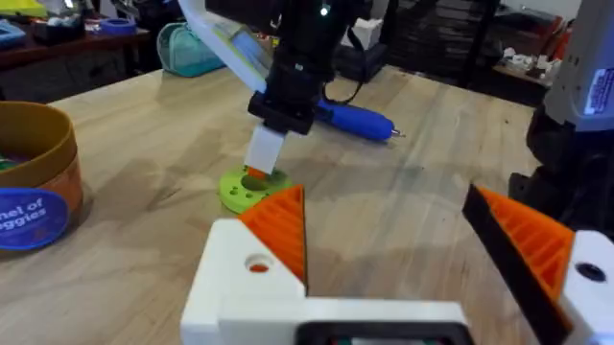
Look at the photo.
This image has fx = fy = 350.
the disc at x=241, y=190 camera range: 422mm.
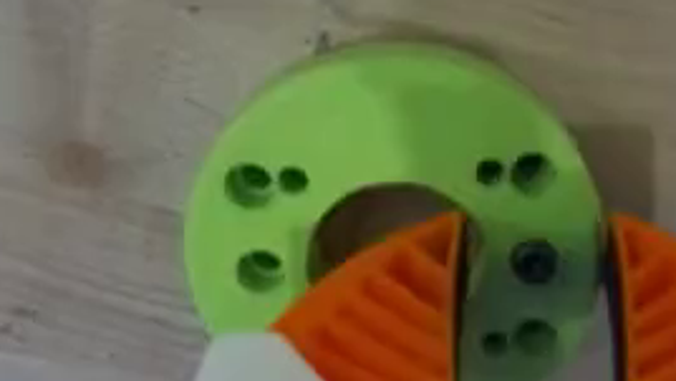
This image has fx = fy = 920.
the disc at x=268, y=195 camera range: 209mm.
